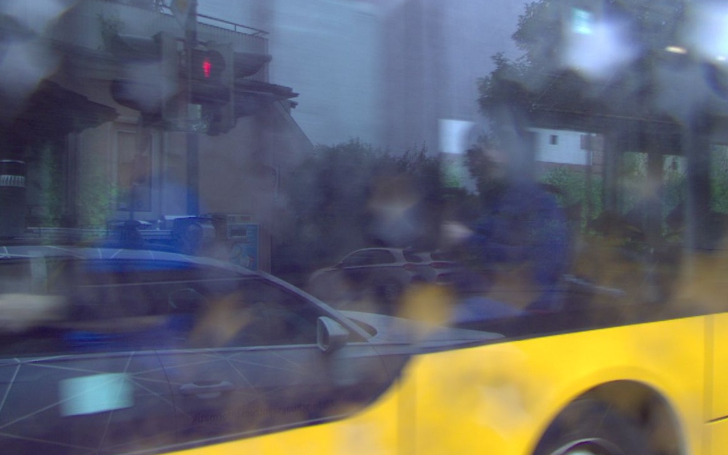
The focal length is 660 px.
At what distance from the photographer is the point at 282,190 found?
204cm

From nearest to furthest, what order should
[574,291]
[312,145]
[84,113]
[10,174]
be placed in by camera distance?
[10,174]
[84,113]
[312,145]
[574,291]

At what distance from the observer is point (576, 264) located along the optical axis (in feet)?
7.81

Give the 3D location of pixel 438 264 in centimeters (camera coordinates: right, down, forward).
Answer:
(23, 11, 209)

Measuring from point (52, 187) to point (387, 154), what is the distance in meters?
0.89

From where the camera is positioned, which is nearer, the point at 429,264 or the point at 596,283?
the point at 429,264

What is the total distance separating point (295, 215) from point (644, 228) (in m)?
4.85

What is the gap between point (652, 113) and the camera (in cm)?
630

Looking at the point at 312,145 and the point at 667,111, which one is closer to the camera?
the point at 312,145

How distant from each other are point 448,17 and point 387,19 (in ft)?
0.68

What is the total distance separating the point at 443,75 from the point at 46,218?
121 centimetres

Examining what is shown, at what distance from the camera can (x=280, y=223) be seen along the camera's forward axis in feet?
6.41

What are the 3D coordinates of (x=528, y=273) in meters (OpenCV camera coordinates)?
(0.58, 0.16, 2.43)

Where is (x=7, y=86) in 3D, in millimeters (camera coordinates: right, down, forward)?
(-558, -212, 973)

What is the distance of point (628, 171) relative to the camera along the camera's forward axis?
655 centimetres

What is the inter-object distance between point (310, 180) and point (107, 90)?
2.56 feet

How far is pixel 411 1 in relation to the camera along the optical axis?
6.16 feet

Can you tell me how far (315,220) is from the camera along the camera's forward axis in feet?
6.68

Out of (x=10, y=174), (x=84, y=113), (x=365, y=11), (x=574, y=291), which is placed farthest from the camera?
(x=574, y=291)

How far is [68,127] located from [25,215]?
0.20 m

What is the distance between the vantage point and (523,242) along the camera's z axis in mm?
2460

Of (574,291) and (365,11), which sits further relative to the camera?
(574,291)

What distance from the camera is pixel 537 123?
256cm
